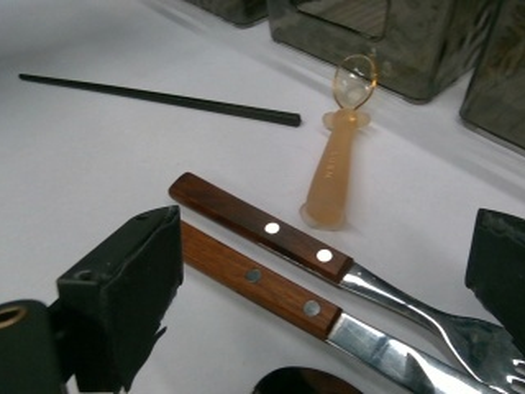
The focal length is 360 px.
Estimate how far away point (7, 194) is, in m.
0.200
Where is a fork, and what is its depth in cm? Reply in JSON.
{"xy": [478, 340], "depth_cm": 12.5}
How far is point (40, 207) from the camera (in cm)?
19.1
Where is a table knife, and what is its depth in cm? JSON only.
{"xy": [402, 363], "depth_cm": 12.1}
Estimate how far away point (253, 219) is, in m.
0.161
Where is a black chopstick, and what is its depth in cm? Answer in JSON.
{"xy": [268, 115], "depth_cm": 22.1}
